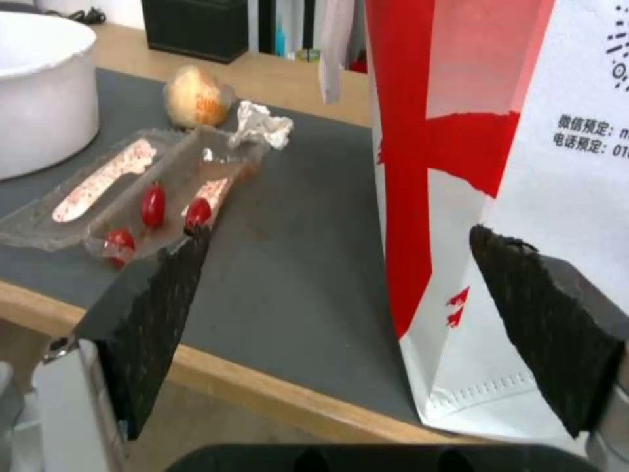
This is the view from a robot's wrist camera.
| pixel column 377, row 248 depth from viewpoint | 349 millimetres. |
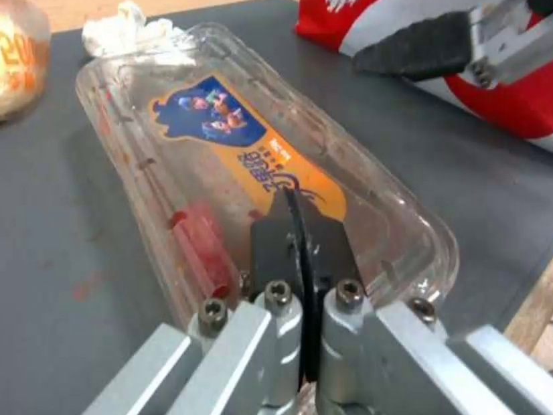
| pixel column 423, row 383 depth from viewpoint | 70 millimetres. |
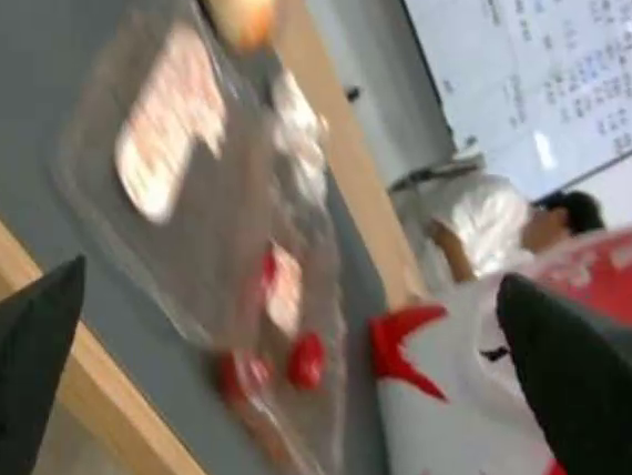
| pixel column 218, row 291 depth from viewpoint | 311 millimetres. |
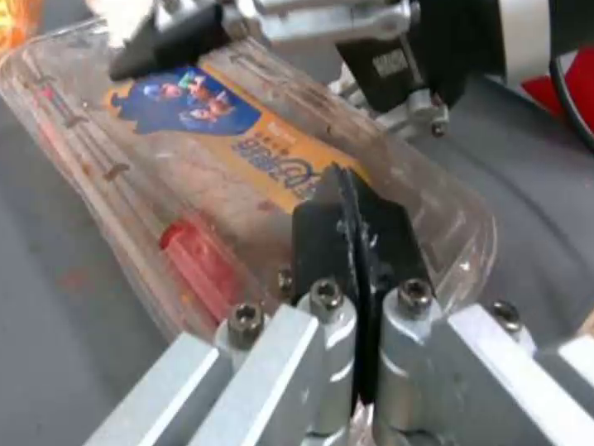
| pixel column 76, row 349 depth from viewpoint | 140 millimetres. |
